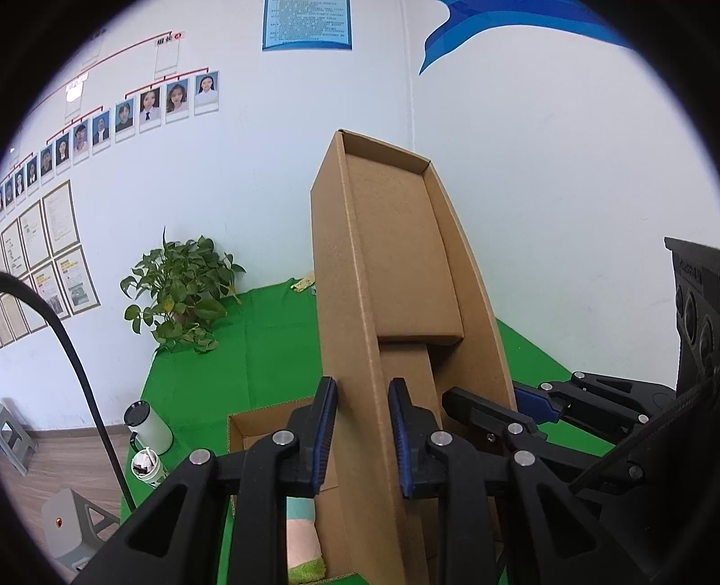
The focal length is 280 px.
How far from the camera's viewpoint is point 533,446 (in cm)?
7.1

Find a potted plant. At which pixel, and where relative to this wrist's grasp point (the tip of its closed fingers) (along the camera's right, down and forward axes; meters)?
(179, 293), offset (-0.604, -0.090, 0.638)

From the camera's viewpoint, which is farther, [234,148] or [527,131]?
[234,148]

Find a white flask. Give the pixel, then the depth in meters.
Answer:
[150, 425], 0.409 meters

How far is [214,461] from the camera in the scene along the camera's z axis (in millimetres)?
63

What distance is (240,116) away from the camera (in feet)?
2.576

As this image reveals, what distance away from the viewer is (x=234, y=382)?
0.647 metres

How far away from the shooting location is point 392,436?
8.9cm

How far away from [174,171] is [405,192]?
1.057 metres

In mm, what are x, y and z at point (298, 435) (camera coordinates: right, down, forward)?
(-20, 40, 79)

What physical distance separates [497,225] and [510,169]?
0.190 m

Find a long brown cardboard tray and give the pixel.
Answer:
[396,251]

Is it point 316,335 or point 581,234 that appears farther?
point 316,335

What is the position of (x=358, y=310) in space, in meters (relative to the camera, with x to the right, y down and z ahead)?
(-0.001, 0.000, 0.111)

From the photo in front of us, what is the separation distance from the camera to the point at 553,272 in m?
0.626

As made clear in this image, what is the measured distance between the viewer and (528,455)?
2.43 inches

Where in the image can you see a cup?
[146, 465]

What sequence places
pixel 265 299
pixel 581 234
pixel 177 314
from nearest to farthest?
pixel 581 234 → pixel 177 314 → pixel 265 299

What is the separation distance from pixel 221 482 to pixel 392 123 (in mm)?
1284

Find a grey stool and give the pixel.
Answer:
(67, 527)

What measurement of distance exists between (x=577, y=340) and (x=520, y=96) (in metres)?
0.705

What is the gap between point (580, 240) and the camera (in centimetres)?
51.8
